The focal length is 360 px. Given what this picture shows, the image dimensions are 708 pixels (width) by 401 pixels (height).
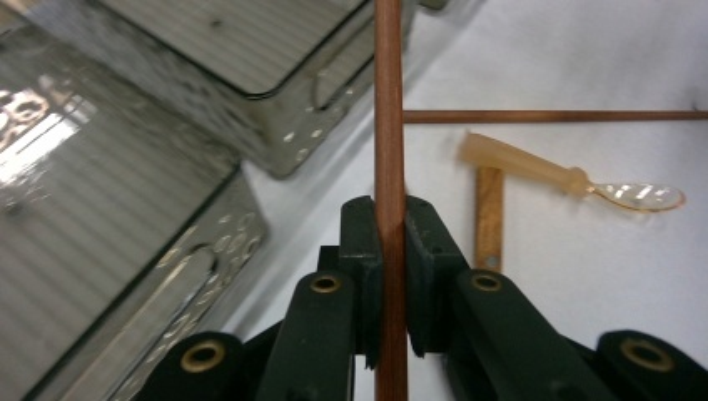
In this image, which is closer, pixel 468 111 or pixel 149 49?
pixel 149 49

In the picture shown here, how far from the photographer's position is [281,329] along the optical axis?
5.9 centimetres

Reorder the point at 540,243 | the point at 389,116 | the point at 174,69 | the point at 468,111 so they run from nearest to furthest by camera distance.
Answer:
the point at 389,116 < the point at 174,69 < the point at 540,243 < the point at 468,111

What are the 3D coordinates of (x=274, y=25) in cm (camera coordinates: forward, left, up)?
(27.7, 6.1, 13.4)

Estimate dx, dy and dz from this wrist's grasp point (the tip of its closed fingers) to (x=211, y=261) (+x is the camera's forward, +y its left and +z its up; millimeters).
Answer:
(45, 72, -19)

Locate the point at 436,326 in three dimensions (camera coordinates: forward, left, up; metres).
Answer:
(0.076, -0.017, -0.026)

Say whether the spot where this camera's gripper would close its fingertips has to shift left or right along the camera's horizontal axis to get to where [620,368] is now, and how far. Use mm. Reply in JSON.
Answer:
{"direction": "right", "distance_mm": 29}

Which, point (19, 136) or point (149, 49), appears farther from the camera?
point (19, 136)

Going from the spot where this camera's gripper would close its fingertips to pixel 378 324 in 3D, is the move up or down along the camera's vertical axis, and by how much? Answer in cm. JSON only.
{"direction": "down", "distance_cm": 2.0}

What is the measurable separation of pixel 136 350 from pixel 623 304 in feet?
0.79

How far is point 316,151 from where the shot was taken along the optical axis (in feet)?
0.76

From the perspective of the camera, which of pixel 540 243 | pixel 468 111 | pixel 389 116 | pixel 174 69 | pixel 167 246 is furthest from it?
pixel 468 111

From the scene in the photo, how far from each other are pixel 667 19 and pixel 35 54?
48.5 centimetres

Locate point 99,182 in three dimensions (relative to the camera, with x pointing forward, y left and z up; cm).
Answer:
(21.5, 15.3, 1.1)

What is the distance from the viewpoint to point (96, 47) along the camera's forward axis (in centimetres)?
23.1

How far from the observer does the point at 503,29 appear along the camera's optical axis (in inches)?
11.25

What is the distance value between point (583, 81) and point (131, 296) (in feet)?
1.01

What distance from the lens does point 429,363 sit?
18.1cm

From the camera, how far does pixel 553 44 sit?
0.920 ft

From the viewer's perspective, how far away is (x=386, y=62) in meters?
0.10

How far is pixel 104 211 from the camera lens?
208 millimetres

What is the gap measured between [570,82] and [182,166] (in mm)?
275

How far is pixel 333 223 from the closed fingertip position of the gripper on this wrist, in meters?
0.10

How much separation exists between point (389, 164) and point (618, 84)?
0.859 ft

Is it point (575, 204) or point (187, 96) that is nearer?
point (187, 96)

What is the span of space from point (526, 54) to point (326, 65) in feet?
0.59

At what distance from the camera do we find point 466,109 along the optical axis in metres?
0.25
